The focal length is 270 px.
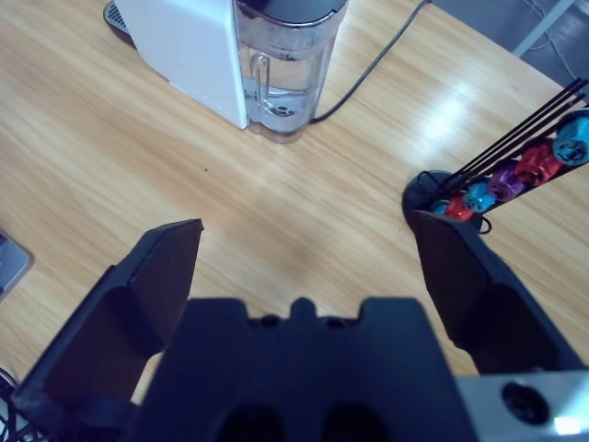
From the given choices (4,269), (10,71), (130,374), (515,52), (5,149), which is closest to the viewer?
(130,374)

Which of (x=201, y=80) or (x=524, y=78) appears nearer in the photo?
(x=201, y=80)

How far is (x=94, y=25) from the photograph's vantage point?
38.8 centimetres

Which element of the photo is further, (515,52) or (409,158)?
(515,52)

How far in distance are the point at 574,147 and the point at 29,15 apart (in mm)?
687

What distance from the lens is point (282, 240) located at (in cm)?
33.6

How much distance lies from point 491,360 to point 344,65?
0.456 meters

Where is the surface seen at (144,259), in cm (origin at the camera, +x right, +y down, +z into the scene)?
(-4.5, 0.7, 7.8)

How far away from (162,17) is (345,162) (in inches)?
10.06

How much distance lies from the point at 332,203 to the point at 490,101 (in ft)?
1.075

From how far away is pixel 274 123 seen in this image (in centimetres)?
33.9

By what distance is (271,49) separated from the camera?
241 millimetres

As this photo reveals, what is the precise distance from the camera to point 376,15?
0.459 meters

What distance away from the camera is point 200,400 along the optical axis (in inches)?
1.67

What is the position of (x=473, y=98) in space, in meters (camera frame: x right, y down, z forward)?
(0.275, -0.218, 0.435)

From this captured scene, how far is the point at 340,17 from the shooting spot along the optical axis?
0.775ft

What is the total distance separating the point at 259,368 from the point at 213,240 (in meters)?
0.297

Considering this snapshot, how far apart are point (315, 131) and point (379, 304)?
0.364 m

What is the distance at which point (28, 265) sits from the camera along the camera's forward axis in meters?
0.291

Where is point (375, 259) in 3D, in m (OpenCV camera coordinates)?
(0.092, 0.032, 0.344)

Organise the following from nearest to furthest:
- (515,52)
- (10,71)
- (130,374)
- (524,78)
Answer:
(130,374) → (10,71) → (524,78) → (515,52)

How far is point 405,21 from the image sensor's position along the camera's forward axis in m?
0.463

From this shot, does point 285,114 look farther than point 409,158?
No
